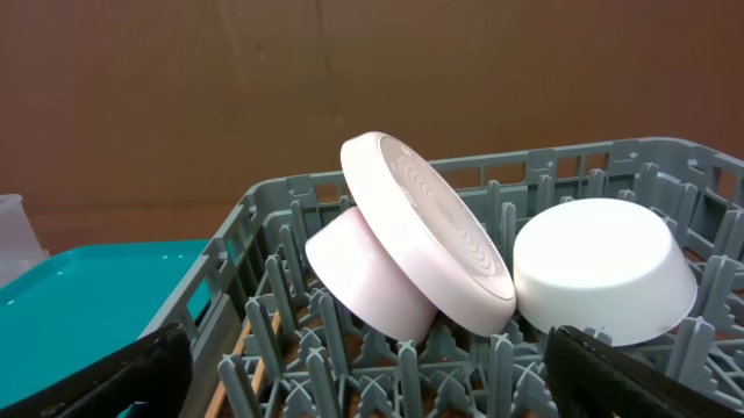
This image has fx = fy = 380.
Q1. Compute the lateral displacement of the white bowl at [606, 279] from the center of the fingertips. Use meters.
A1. right 0.144 metres

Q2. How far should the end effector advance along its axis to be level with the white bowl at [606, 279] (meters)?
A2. 0.118 metres

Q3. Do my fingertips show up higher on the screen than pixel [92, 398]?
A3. yes

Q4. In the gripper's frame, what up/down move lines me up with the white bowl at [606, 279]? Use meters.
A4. down 0.063 metres

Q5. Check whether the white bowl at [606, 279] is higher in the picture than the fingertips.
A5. yes

